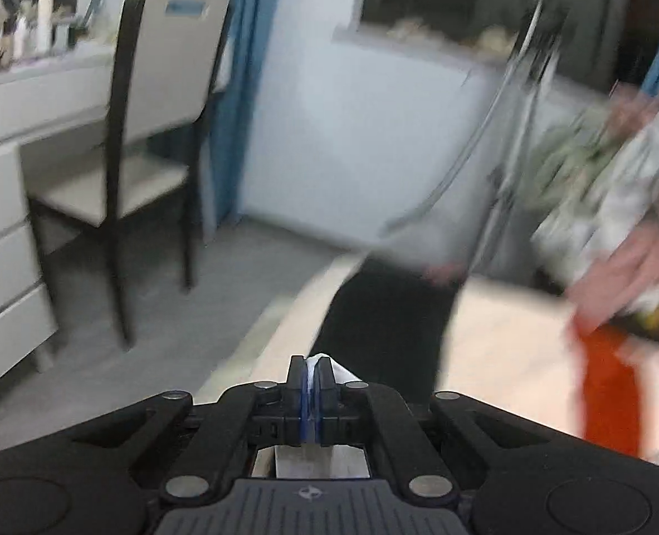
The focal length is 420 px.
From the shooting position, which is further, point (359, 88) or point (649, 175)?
point (359, 88)

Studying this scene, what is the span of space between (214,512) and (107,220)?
892 millimetres

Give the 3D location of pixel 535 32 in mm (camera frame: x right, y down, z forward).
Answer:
(518, -580, 815)

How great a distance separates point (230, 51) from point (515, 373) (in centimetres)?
132.0

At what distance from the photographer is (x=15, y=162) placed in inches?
24.82

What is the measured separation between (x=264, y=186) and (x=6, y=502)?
61.52 inches

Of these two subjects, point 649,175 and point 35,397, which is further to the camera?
point 35,397

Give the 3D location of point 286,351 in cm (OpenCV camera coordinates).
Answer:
(-2.4, 4.8, 23.4)

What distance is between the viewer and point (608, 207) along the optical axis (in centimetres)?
79.6

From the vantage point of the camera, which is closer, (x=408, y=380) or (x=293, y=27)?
(x=408, y=380)

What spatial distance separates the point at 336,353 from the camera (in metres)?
0.238

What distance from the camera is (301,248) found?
155.5 centimetres

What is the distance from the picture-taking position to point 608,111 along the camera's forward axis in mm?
851

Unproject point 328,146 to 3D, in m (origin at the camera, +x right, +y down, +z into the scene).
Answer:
(-0.002, -0.422, 1.405)

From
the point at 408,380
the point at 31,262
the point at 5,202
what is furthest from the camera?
the point at 31,262

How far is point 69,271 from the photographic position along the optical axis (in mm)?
1210

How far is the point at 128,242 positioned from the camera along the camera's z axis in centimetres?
140.2

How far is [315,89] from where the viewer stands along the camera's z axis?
4.372 feet

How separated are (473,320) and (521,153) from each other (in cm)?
89.0

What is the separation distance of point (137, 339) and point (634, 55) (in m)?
1.832

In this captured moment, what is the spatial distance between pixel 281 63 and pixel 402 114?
463 mm

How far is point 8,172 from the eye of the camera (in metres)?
0.620

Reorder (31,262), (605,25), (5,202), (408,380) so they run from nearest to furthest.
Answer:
(408,380)
(5,202)
(31,262)
(605,25)
